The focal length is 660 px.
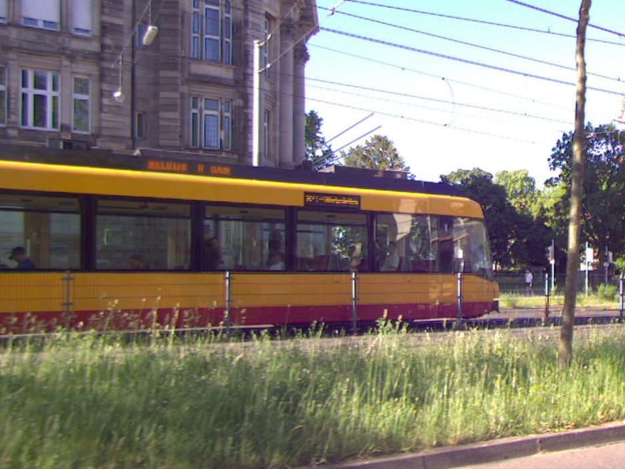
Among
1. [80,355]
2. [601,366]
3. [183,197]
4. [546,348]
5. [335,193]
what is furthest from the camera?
[183,197]

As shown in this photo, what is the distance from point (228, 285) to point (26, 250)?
129 inches

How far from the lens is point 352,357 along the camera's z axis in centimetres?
653

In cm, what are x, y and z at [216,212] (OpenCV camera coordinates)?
(-172, -38, 1298)

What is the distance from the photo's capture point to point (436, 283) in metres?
14.7

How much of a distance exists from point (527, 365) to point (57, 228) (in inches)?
441

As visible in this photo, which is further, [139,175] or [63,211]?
[63,211]

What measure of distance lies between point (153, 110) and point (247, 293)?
83.7 feet

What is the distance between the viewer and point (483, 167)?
59.2 meters

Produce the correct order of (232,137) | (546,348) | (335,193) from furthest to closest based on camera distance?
(232,137), (335,193), (546,348)

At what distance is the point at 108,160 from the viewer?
12584 mm

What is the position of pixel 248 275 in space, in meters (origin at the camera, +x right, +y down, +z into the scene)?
(-1.18, 0.76, 13.23)

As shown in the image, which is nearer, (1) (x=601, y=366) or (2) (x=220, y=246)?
(1) (x=601, y=366)

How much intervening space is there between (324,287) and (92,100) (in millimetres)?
23941

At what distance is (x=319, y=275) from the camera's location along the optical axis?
13.7 metres

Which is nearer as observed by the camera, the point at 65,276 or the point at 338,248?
the point at 65,276

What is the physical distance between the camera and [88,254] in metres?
12.3

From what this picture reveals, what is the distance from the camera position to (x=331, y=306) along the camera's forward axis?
45.3ft

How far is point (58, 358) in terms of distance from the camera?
21.5ft

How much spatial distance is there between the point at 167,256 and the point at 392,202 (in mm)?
4747

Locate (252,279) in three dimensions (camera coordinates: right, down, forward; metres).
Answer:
(-1.11, 0.85, 13.26)

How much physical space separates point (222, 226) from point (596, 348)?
26.7ft

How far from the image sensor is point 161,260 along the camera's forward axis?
1267cm
